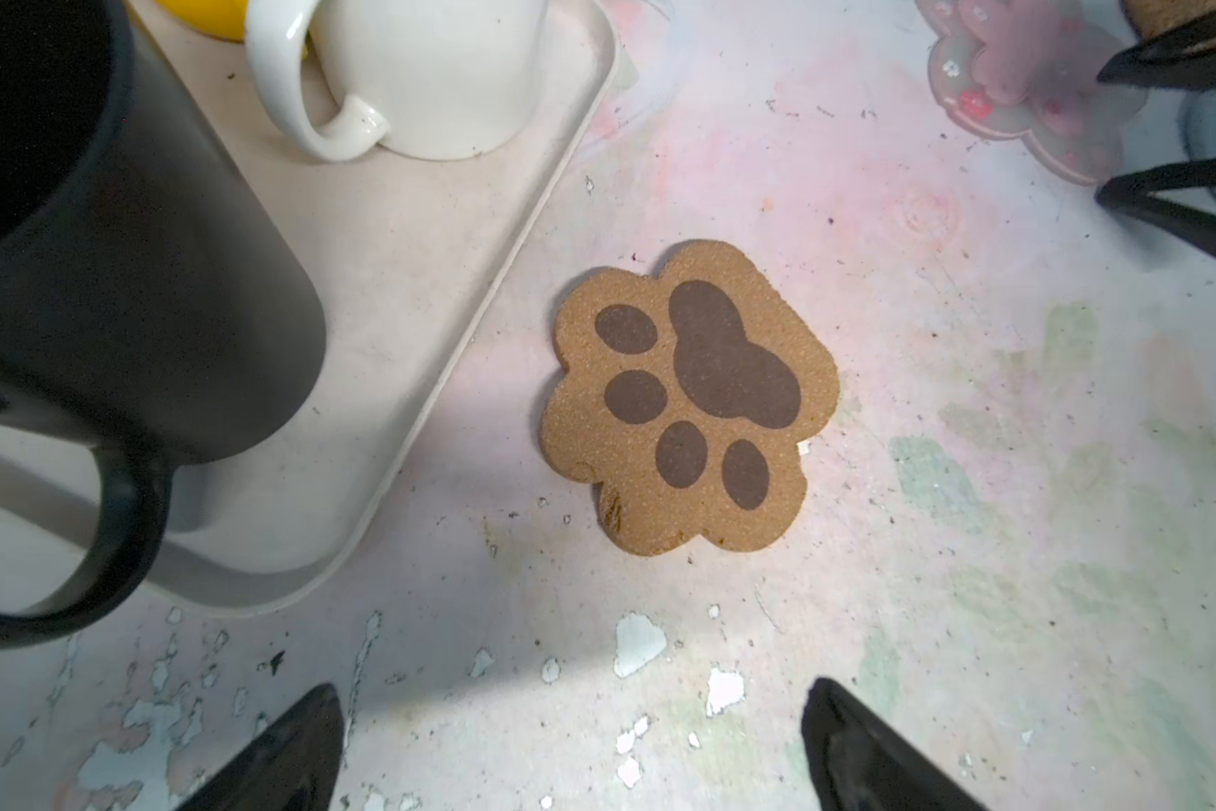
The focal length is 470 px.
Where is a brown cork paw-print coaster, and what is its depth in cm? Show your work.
Location: (693, 394)
Edges: (585, 282), (787, 527)
Size in pixels = √((787 − 585)² + (527 − 282)²) = 318 px
Physical size ≈ 12.0 cm
Depth = focal length × physical size / size in pixels = 470 × 12.0 / 318 = 17.7 cm
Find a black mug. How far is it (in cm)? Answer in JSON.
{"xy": [119, 310], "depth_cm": 8.3}
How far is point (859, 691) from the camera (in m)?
0.178
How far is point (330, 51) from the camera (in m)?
0.146
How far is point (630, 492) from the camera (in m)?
0.176
